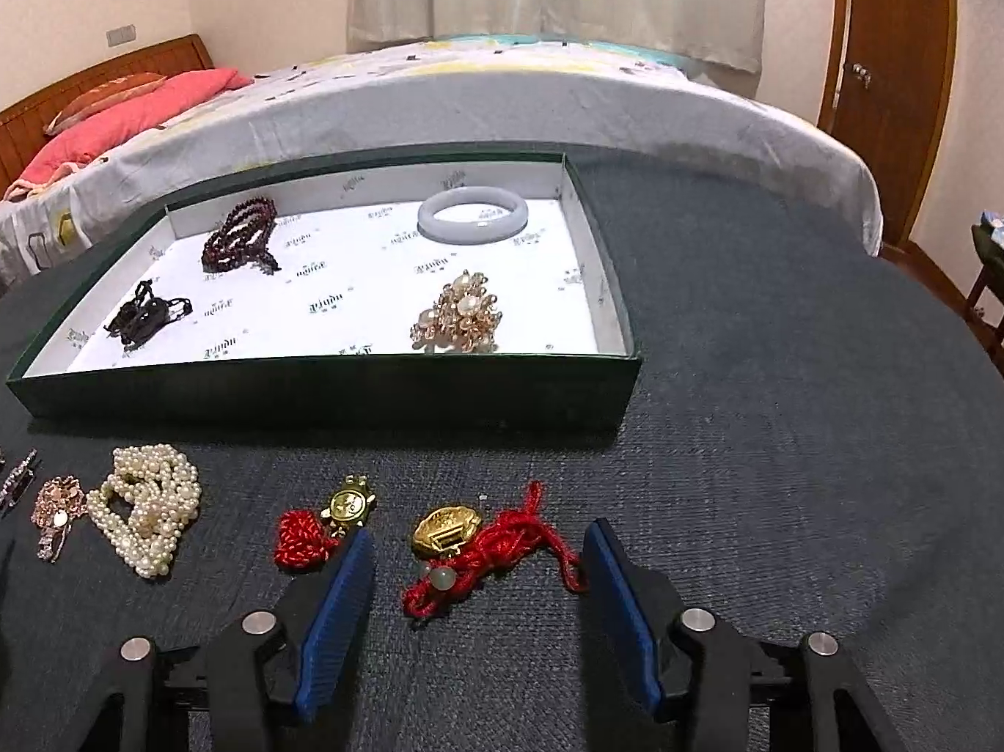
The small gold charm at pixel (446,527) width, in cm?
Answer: 1.9 centimeters
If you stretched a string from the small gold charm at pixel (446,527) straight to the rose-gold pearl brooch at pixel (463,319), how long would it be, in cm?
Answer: 8.4 centimeters
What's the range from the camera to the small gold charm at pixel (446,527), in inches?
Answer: 5.0 inches
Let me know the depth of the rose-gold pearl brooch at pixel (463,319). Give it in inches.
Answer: 6.8 inches
